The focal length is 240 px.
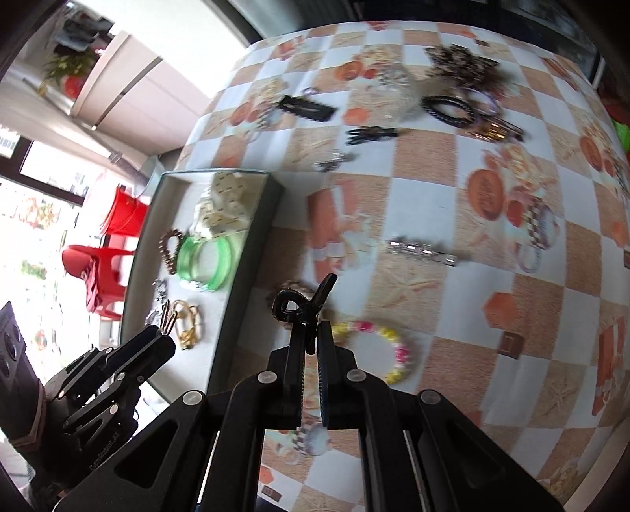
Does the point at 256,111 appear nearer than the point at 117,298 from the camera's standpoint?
Yes

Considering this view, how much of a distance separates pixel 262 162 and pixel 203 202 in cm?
8.9

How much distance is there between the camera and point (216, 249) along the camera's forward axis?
0.270 meters

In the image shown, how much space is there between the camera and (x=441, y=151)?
192 mm

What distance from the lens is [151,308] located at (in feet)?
1.011

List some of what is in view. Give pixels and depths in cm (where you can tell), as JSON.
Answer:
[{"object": "checked orange-and-white tablecloth", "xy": [433, 158], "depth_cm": 19.5}, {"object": "pink-and-yellow beaded bracelet", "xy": [384, 351]}]

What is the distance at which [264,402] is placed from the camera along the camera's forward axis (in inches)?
2.62

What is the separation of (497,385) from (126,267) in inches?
76.66

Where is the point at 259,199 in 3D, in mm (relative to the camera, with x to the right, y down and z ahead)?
(-47, -67, 221)

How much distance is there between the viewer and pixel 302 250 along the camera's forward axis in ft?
0.768

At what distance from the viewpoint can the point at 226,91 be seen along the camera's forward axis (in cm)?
34.8

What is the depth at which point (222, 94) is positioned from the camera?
0.350m

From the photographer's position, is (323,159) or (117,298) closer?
(323,159)

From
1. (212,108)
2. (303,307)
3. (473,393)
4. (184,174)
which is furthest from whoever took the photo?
(212,108)

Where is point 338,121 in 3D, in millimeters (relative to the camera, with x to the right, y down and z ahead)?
(35, -172, 244)

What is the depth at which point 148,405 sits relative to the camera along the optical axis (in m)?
0.305

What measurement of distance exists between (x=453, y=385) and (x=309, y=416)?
0.134 m

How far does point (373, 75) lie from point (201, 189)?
284 mm
